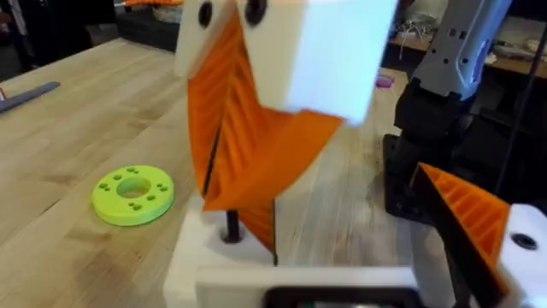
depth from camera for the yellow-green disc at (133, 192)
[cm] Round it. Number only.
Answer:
39
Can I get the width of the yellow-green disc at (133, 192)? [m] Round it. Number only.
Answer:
0.09
